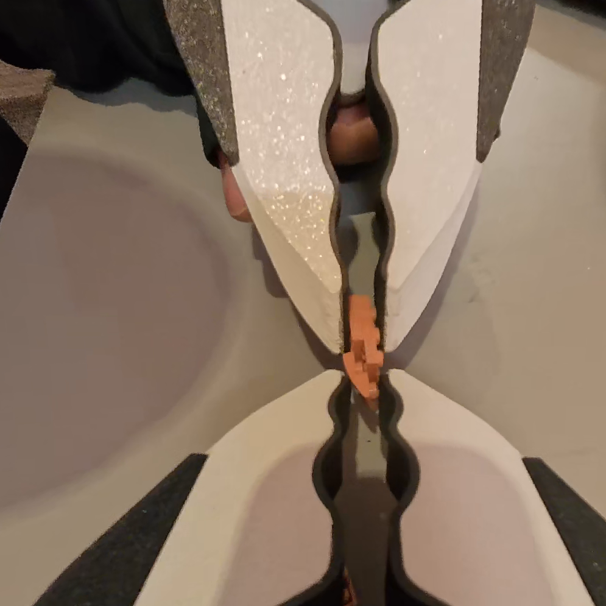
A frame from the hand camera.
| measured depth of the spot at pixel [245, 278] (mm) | 221 |
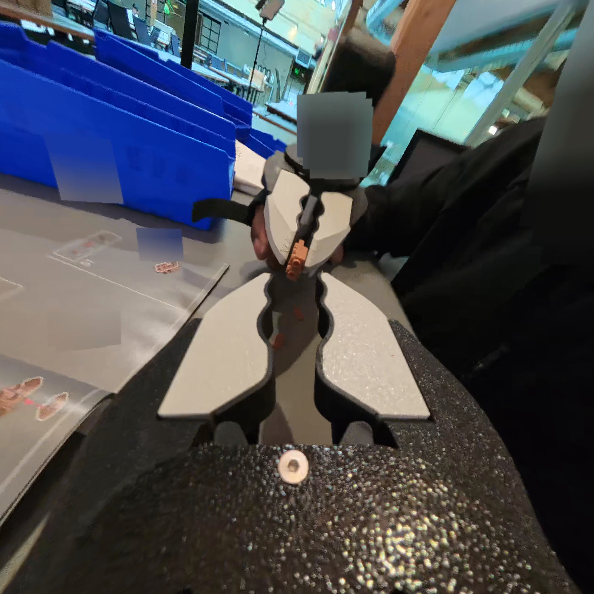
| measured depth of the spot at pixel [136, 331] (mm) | 182 |
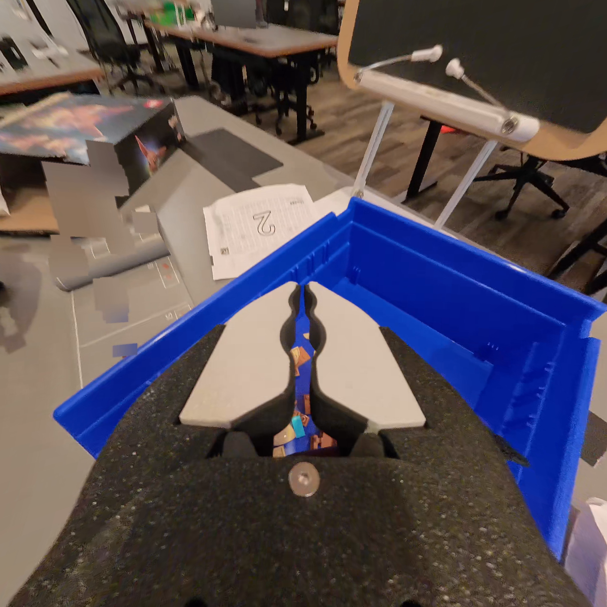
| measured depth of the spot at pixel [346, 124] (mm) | 2748 |
